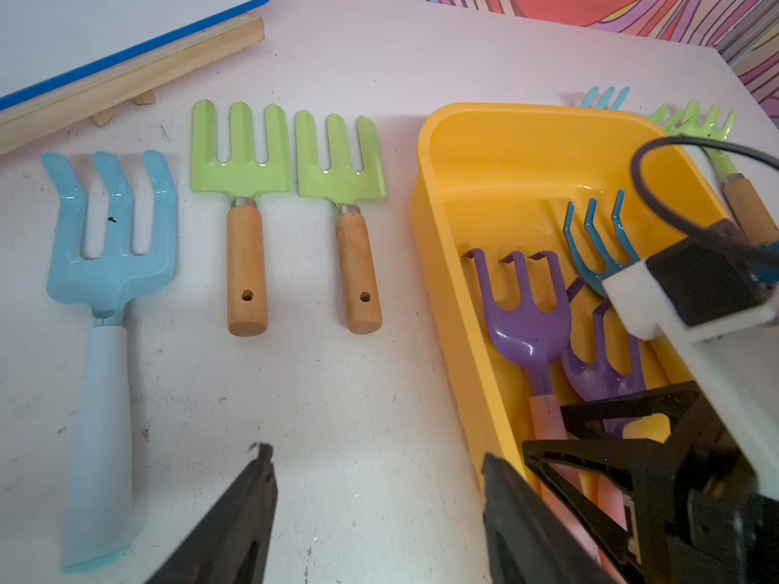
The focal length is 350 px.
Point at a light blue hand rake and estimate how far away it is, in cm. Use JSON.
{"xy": [101, 282], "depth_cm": 20.3}
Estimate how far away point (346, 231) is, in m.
0.239
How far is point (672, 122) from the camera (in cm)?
43.0
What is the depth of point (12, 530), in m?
0.160
